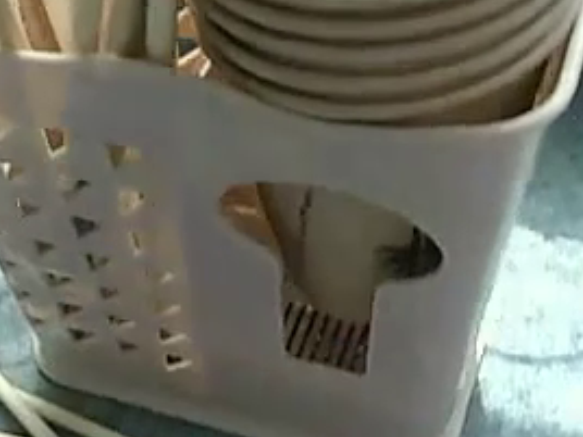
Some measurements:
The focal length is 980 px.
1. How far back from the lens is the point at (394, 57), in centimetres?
Approx. 16.8 cm.
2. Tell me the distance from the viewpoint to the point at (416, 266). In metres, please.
Approx. 0.220 m.
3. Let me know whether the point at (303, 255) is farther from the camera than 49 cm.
No.
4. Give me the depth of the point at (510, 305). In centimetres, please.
Approx. 34.0 cm.
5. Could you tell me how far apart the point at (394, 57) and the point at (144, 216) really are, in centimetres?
Approx. 8.4 cm.
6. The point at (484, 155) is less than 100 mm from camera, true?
No.
